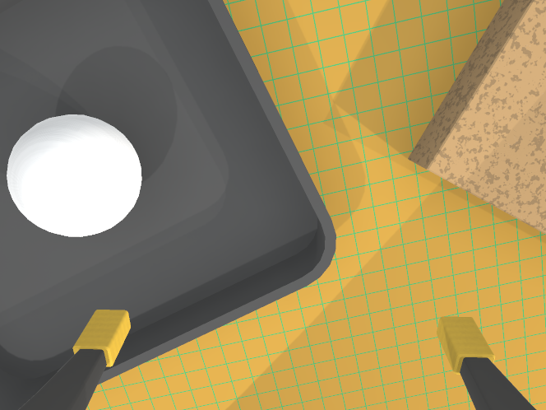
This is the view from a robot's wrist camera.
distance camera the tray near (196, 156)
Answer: Depth: 10.6 inches.
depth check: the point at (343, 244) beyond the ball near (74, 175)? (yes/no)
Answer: Yes
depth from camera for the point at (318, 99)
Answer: 10.4 inches or so.
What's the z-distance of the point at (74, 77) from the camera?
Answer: Roughly 10.0 inches.
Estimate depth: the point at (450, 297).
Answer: Roughly 12.0 inches from the viewpoint.
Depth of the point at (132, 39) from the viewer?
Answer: Its depth is about 9.8 inches.
